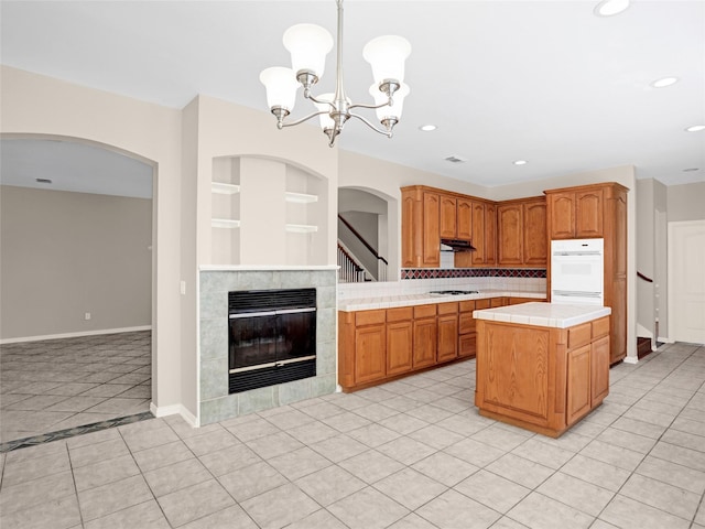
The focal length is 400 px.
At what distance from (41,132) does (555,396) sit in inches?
172

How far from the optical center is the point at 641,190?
6344 millimetres

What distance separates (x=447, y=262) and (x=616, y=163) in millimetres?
2672

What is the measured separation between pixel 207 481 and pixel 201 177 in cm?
225

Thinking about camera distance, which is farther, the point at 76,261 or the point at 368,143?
the point at 76,261

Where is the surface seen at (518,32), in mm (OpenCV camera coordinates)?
(1003, -1403, 2422)

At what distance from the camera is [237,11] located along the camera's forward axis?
224 centimetres

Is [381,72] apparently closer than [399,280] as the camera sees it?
Yes

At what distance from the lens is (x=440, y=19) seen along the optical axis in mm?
2287

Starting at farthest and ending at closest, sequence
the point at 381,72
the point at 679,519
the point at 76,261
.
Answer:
the point at 76,261
the point at 679,519
the point at 381,72

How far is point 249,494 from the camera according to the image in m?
2.34

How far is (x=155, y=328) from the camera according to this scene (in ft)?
11.7

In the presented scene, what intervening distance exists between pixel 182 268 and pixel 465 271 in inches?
184

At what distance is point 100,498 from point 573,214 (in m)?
5.86

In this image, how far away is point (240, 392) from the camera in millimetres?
3523

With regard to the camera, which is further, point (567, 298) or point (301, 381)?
point (567, 298)

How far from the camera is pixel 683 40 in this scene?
8.20 feet

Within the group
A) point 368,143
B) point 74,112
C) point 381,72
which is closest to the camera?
point 381,72

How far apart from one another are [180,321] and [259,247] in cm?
98

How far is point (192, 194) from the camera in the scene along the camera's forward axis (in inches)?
134

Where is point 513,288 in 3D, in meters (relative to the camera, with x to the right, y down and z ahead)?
(2.76, 0.41, 6.86)

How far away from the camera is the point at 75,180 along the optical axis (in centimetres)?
639

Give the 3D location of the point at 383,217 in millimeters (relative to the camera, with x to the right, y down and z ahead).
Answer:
(495, -738, 6309)
